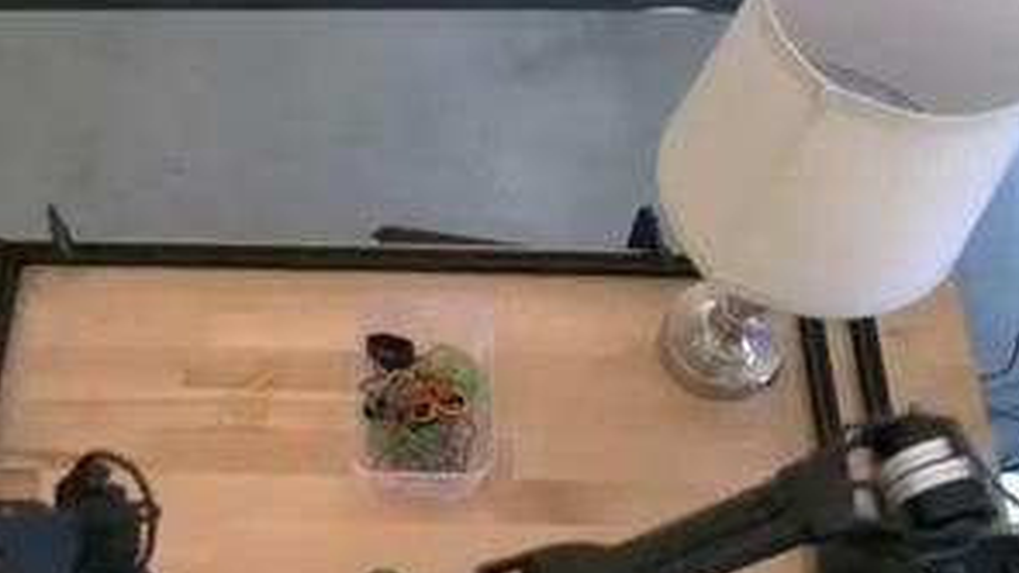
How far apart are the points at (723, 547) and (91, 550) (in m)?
0.429
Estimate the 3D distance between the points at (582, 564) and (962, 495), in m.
0.239
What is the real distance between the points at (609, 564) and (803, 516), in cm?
13.1
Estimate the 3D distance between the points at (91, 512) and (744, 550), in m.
0.449
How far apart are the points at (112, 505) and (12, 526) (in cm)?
9.6
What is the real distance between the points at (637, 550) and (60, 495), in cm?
44.7
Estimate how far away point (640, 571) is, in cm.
73.7
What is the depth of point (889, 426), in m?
0.702
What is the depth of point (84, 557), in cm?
77.5
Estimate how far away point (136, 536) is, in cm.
79.5
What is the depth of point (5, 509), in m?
0.697
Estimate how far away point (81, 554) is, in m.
0.777
